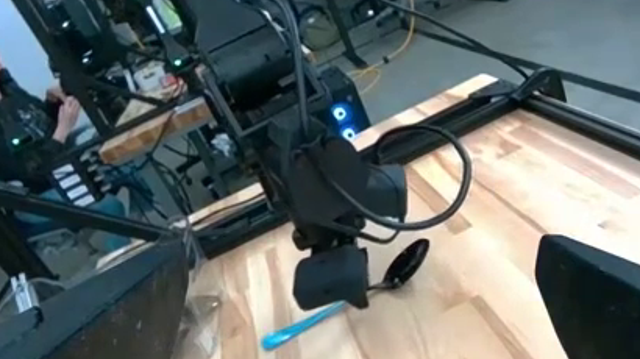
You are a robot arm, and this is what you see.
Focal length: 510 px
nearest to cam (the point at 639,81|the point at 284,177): the point at 284,177
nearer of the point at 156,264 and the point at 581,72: the point at 156,264
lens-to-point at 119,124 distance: 198 cm
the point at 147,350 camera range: 9 cm
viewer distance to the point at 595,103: 252 cm
